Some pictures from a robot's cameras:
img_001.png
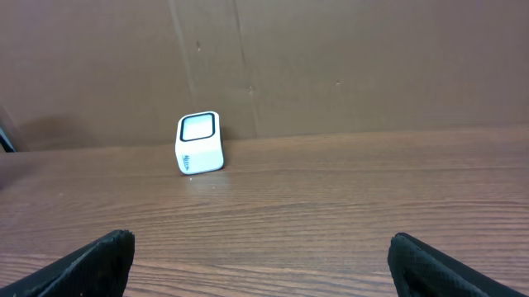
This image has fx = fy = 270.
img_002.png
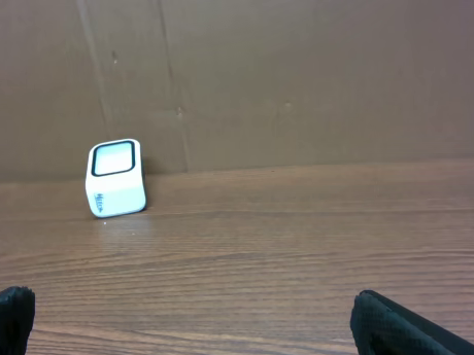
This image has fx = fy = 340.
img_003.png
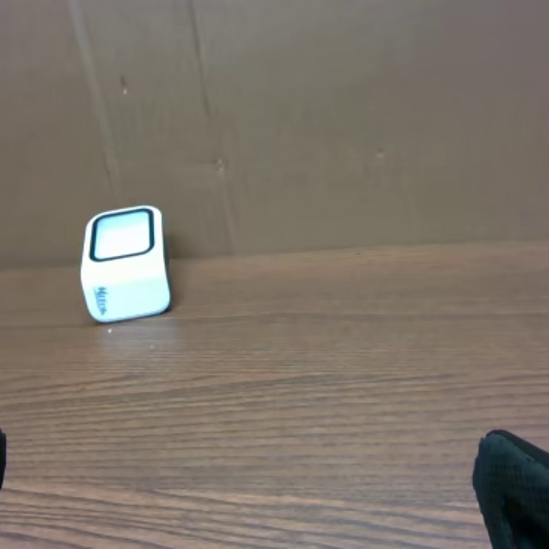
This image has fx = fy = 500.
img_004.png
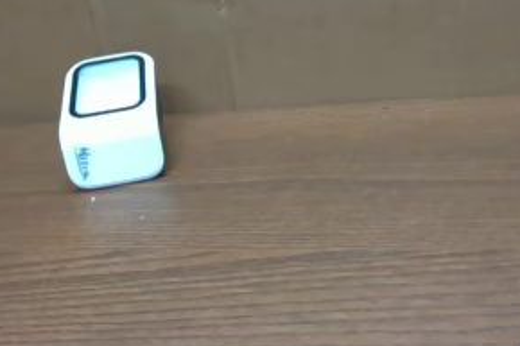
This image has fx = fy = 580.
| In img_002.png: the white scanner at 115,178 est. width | 8.9 centimeters |
